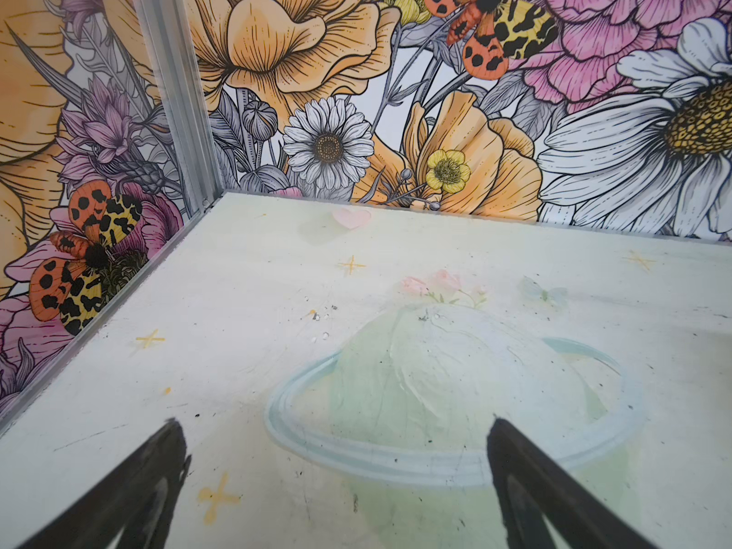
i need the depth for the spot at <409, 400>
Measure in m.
About 0.229 m.
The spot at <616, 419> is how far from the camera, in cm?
About 23.5 cm.
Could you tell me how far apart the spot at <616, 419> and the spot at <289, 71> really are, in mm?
About 453 mm.
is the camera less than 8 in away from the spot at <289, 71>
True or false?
False.
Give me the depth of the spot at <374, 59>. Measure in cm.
About 36.2 cm.
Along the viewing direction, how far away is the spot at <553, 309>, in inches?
About 12.2 in.
